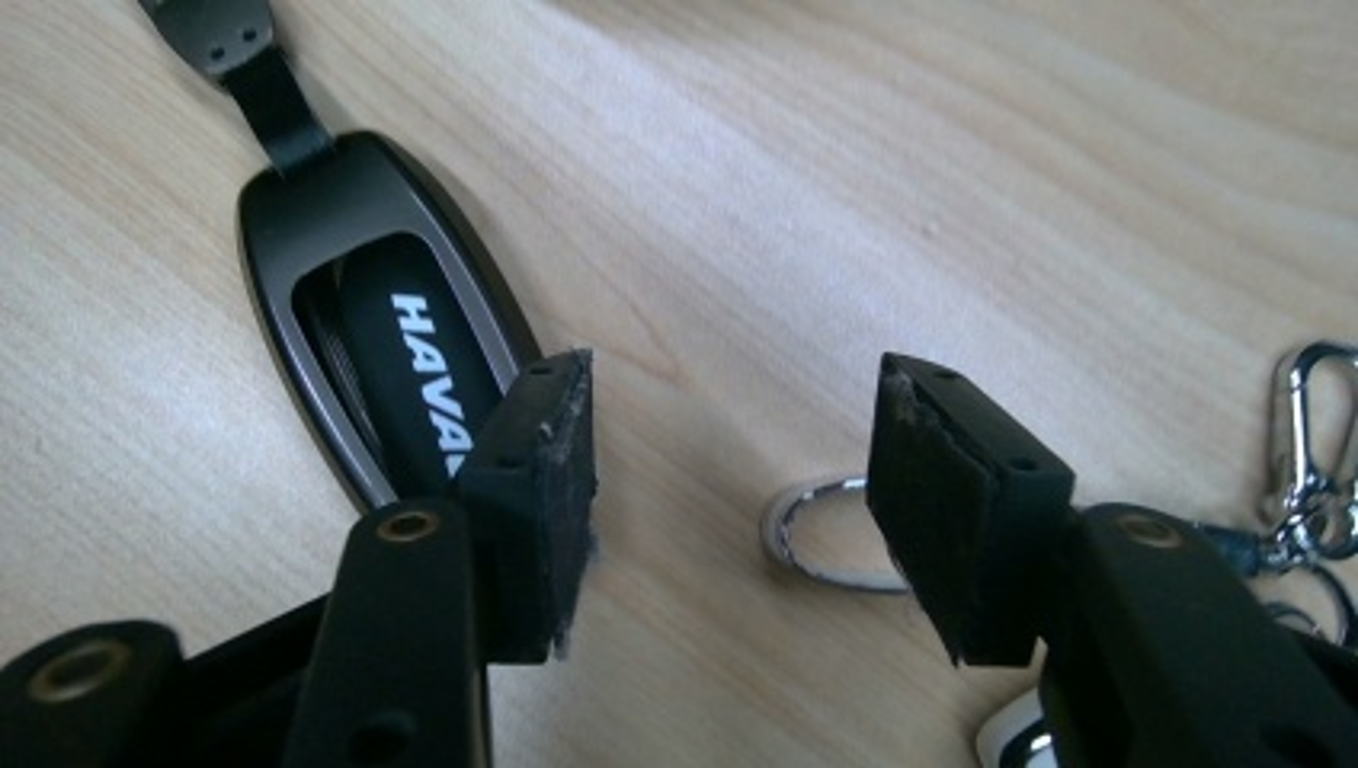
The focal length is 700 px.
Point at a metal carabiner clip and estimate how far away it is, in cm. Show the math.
Location: (1314, 504)
Edges: (1311, 344), (1311, 561)
Apparent span = 561 - 344 = 217 px
Real span ≈ 4.5 cm
Distance from the camera = focal length · real span / apparent span = 700 · 4.5 / 217 = 14.5 cm
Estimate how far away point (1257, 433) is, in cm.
14.4
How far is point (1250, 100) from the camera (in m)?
0.154
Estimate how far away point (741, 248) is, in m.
0.142
